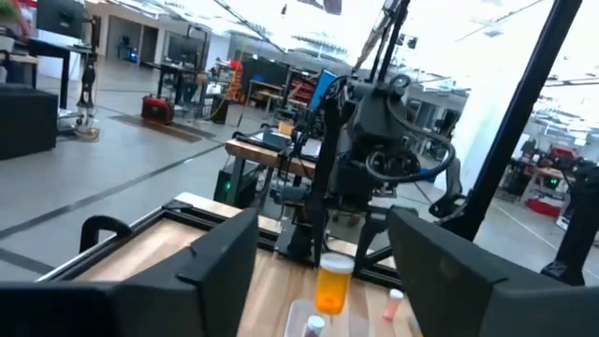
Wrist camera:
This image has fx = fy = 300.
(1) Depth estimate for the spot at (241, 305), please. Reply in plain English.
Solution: Approximately 0.09 meters.
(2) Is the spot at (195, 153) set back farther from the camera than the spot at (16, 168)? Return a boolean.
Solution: true
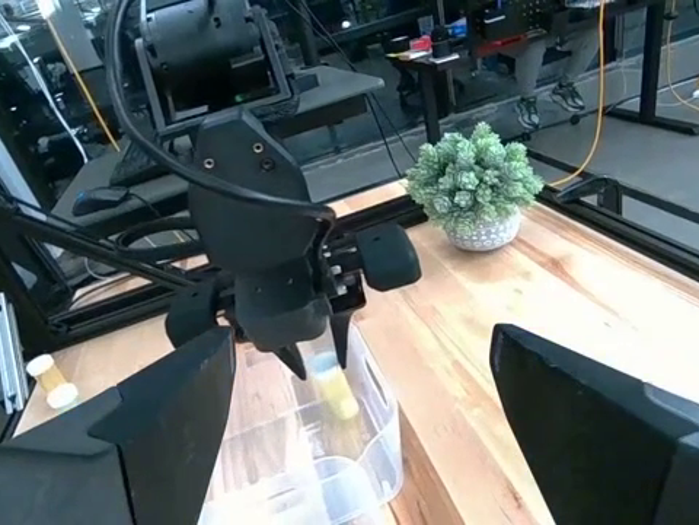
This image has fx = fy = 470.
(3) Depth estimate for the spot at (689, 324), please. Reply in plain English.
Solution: Approximately 0.43 meters.
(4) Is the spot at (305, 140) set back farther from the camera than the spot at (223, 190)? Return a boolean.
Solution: true
